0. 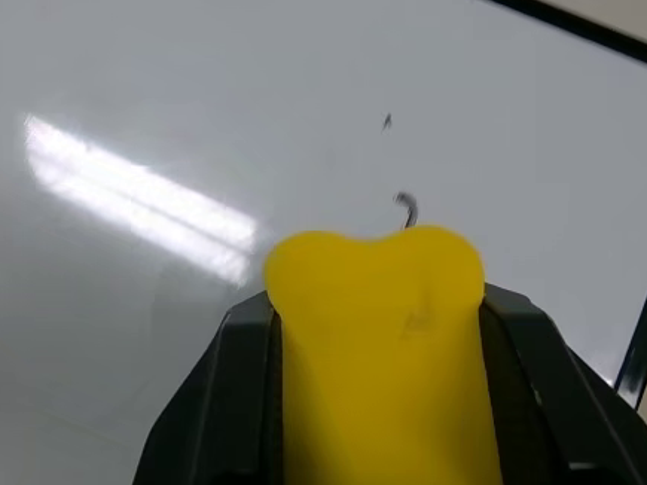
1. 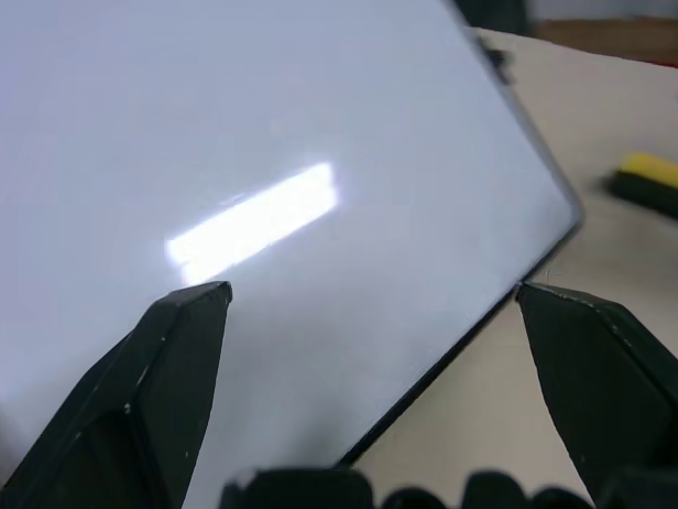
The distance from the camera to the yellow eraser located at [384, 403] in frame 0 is 8 cm.
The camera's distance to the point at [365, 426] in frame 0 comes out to 8 cm.
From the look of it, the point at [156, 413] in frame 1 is 6 cm from the camera.
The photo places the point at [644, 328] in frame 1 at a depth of 7 cm.
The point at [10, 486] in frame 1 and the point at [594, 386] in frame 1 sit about 9 cm from each other.
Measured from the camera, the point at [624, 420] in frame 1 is 7 cm away.
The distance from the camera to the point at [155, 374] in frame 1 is 6 cm.
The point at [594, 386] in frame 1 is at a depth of 7 cm.
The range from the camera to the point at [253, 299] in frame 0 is 10 cm.
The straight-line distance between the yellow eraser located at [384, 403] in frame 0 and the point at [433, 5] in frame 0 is 9 cm.
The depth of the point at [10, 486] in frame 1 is 5 cm.
